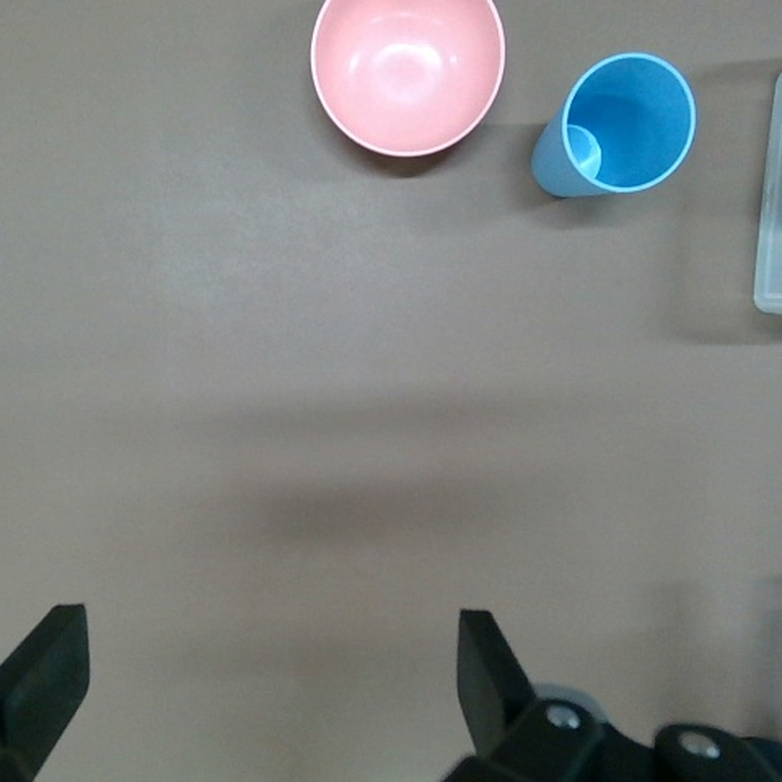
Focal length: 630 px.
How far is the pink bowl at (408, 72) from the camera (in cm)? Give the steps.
Actual span ≈ 13.2 cm
Edge pixels: (313, 78), (500, 78)
Span in pixels = 500 − 313 = 187 px
Depth = focal length × actual span ÷ span in pixels = 630 × 13.2 ÷ 187 = 44.5 cm
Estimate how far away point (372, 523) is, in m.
0.54
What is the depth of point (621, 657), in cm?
55.7
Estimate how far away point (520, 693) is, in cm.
11.4
